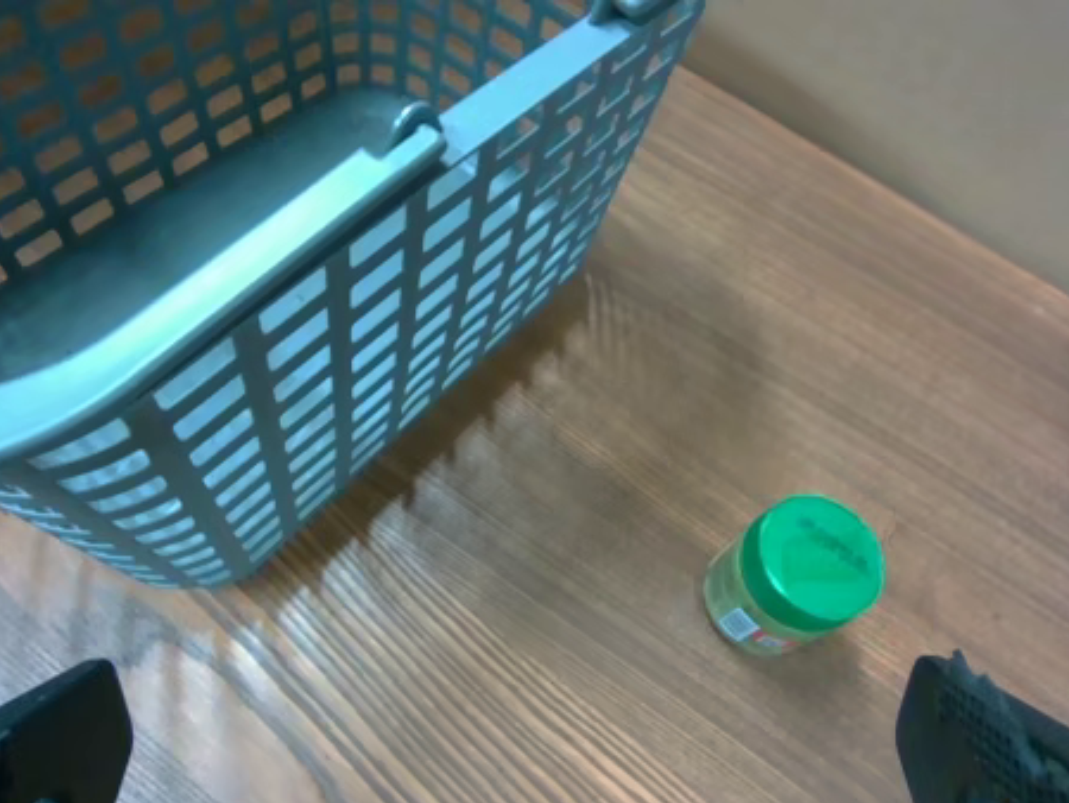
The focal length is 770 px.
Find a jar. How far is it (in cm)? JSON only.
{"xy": [796, 578], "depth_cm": 37.4}
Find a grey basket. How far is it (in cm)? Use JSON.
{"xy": [165, 226], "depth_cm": 50.3}
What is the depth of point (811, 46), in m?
0.619
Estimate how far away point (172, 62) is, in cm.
46.6
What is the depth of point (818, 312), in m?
0.570
